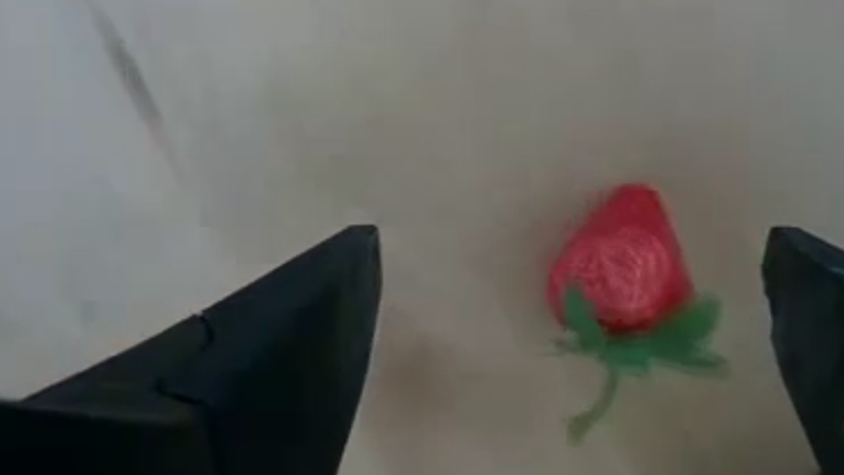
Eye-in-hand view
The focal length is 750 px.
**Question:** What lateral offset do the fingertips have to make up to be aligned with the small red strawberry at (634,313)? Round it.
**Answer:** right by 2 centimetres

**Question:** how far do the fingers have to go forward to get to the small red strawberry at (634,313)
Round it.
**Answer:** 4 centimetres

